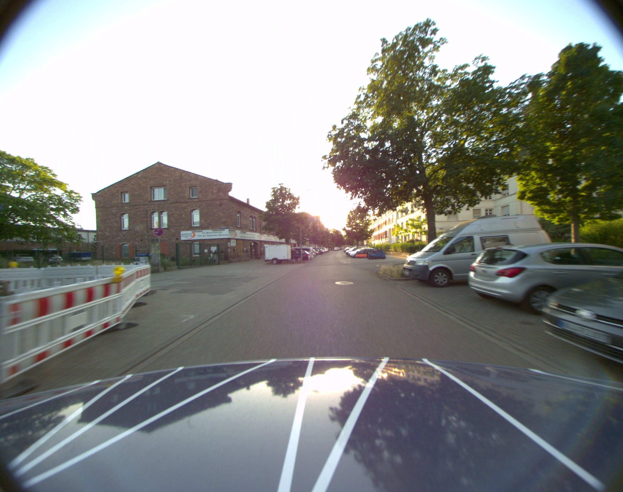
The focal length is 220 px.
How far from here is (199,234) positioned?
82.7 ft

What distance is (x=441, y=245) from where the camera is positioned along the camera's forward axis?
8298mm

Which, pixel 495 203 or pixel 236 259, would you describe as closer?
pixel 236 259

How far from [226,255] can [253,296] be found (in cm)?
1834

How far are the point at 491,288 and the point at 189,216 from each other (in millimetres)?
28001

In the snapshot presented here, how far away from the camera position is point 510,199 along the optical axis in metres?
31.3

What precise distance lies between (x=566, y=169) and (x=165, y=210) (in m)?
33.4

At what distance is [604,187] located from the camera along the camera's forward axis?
9336 millimetres

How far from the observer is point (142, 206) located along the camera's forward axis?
26.5m

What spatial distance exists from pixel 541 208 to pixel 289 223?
1983 centimetres

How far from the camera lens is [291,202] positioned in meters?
24.6

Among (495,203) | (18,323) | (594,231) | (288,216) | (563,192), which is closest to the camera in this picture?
(18,323)

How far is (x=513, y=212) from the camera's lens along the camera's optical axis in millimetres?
30928

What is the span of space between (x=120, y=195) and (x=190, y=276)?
21881mm

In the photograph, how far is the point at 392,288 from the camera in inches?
358

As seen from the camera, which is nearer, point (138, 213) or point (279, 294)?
point (279, 294)

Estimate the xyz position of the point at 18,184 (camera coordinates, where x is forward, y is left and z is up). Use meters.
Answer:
(26.25, 35.35, 7.69)

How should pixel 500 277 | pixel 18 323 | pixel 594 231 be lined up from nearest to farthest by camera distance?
pixel 18 323 → pixel 500 277 → pixel 594 231

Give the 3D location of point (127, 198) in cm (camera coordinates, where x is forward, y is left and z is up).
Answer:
(2840, 2403, 655)

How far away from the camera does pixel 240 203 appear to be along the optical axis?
27903mm

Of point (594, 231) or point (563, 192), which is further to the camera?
point (594, 231)

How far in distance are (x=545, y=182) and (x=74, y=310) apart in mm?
17708

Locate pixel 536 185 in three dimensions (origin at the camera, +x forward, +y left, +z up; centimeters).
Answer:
(1152, -1180, 333)
